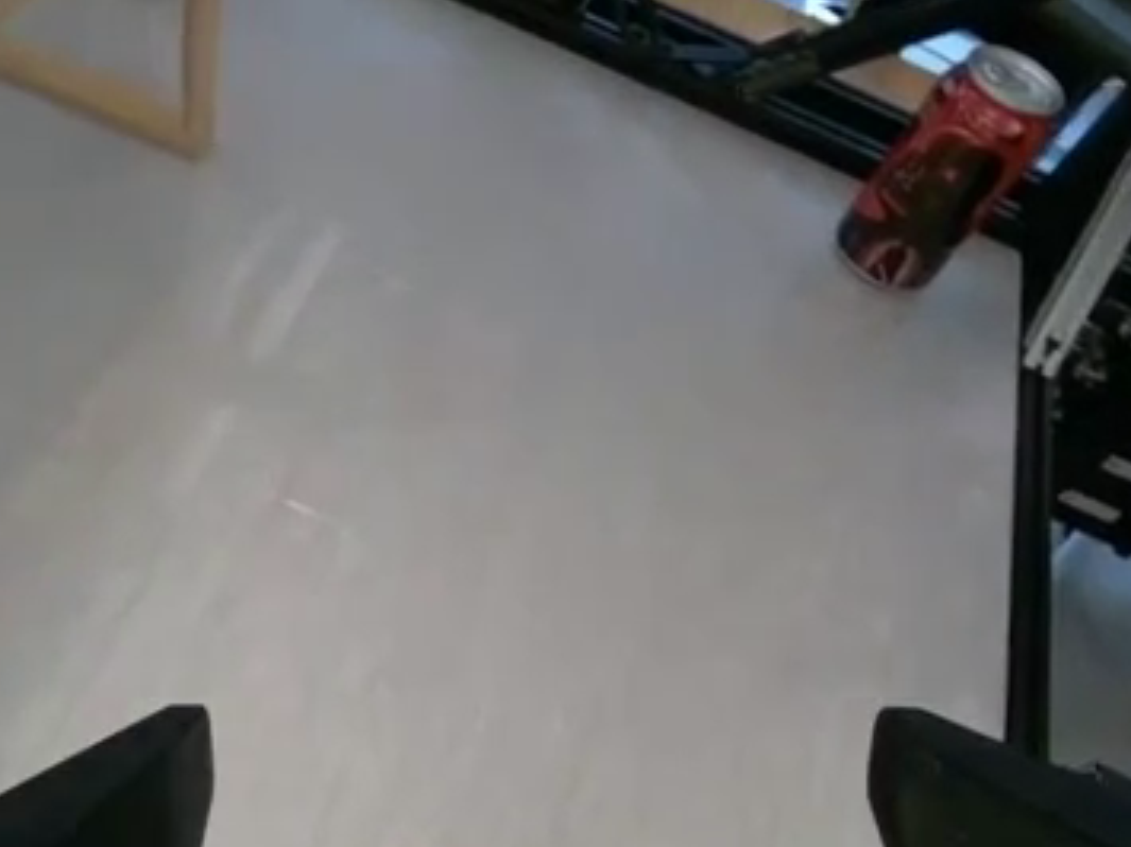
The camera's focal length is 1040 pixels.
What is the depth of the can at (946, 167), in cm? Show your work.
True size ~ 6.2 cm
Edges: (903, 137), (996, 203)
Size in the image = sqrt((996 - 903)**2 + (203 - 137)**2) = 114 px
Distance = focal length * true size / size in the image = 1040 * 6.2 / 114 = 56.6 cm
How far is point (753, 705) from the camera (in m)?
0.44
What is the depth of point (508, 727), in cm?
41.2
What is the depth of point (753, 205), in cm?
62.5
